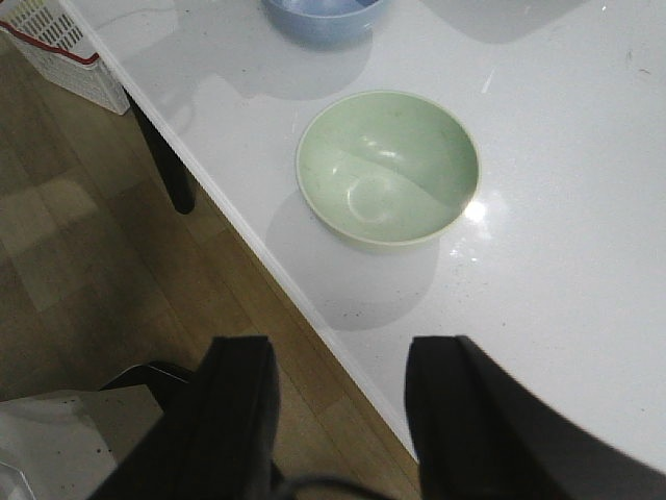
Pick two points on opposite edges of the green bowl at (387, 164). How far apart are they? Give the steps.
Real span ≈ 12.5 cm
Edge pixels: (326, 108), (444, 226)
Apparent span = √((444 - 326)² + (226 - 108)²) = 167 px
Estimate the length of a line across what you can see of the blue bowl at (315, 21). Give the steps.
Real span ≈ 9.5 cm
Edge pixels: (273, 22), (373, 22)
Apparent span = 373 - 273 = 100 px
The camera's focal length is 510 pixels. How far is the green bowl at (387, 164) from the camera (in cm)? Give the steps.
Depth = focal length · real span / apparent span = 510 · 12.5 / 167 = 38.2 cm
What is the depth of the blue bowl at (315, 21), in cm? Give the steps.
Depth = focal length · real span / apparent span = 510 · 9.5 / 100 = 48.5 cm
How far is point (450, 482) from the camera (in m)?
0.07
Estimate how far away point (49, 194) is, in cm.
133.9
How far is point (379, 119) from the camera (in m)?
0.41
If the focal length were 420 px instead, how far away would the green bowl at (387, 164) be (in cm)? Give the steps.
Depth = focal length · real span / apparent span = 420 · 12.5 / 167 = 31.4 cm
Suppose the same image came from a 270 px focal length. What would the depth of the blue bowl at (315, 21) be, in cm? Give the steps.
Depth = focal length · real span / apparent span = 270 · 9.5 / 100 = 25.6 cm
